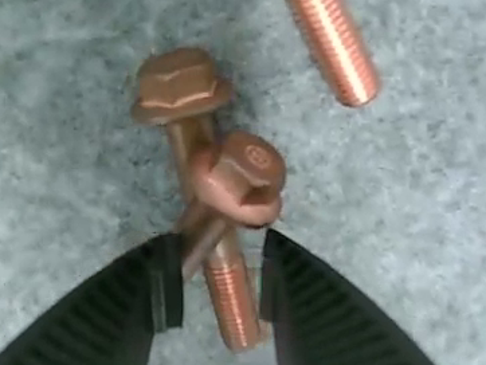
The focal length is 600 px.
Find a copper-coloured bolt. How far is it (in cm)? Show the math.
Location: (239, 173)
Edges: (194, 155), (238, 224)
Span in the image = sqrt((238 - 194)^2 + (224 - 155)^2) = 82 px
Physical span ≈ 1.5 cm
Distance from the camera = focal length * physical span / span in the image = 600 * 1.5 / 82 = 11.0 cm
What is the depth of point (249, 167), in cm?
10.9
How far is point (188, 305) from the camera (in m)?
0.152
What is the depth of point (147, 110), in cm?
11.7
